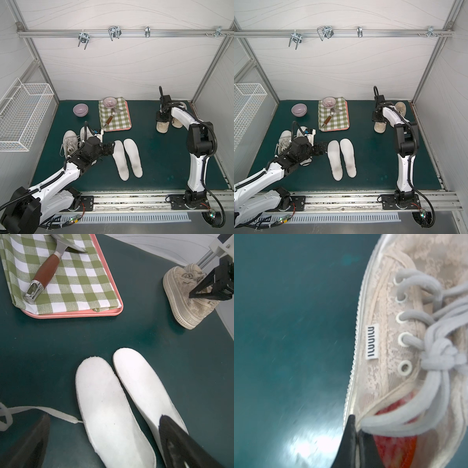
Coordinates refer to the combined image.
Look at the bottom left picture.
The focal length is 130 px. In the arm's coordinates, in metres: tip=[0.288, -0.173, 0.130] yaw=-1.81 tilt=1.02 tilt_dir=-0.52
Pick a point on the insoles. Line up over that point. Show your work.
Insoles: pixel (102, 408)
Where the gripper would land: (72, 426)
Gap right in the image ≈ 0.037 m
Gap up in the image ≈ 0.022 m
Image right, in the arm's axes = (cos(yaw), sin(yaw)) = (cos(-1.81), sin(-1.81)) = (-0.237, -0.972)
Image up, in the arm's axes = (-sin(yaw), cos(yaw)) = (0.972, -0.237)
Move = gap right * image right + gap up * image up = 0.037 * (-0.237, -0.972) + 0.022 * (0.972, -0.237) = (0.013, -0.041) m
Target = tip + move = (0.288, -0.173) + (0.013, -0.041) = (0.301, -0.214) m
Distance to move = sqrt(0.013^2 + (-0.041)^2) = 0.043 m
Lined up to begin with (within 0.02 m)? 0.043 >= 0.02, so no
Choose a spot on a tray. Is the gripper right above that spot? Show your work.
Tray: pixel (73, 315)
Where the gripper would land: (72, 426)
Gap right in the image ≈ -0.022 m
Gap up in the image ≈ 0.172 m
Image right, in the arm's axes = (cos(yaw), sin(yaw)) = (cos(-1.81), sin(-1.81)) = (-0.237, -0.972)
Image up, in the arm's axes = (-sin(yaw), cos(yaw)) = (0.972, -0.237)
Move = gap right * image right + gap up * image up = -0.022 * (-0.237, -0.972) + 0.172 * (0.972, -0.237) = (0.172, -0.019) m
Target = tip + move = (0.288, -0.173) + (0.172, -0.019) = (0.460, -0.192) m
Distance to move = sqrt(0.172^2 + (-0.019)^2) = 0.173 m
Lined up (within 0.02 m)? 0.173 >= 0.02, so no
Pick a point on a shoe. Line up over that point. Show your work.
Shoe: pixel (180, 304)
Where the gripper would land: (72, 426)
Gap right in the image ≈ 0.278 m
Gap up in the image ≈ 0.303 m
Image right, in the arm's axes = (cos(yaw), sin(yaw)) = (cos(-1.81), sin(-1.81)) = (-0.237, -0.972)
Image up, in the arm's axes = (-sin(yaw), cos(yaw)) = (0.972, -0.237)
Move = gap right * image right + gap up * image up = 0.278 * (-0.237, -0.972) + 0.303 * (0.972, -0.237) = (0.229, -0.342) m
Target = tip + move = (0.288, -0.173) + (0.229, -0.342) = (0.517, -0.515) m
Distance to move = sqrt(0.229^2 + (-0.342)^2) = 0.412 m
Lined up to begin with (within 0.02 m)? 0.412 >= 0.02, so no
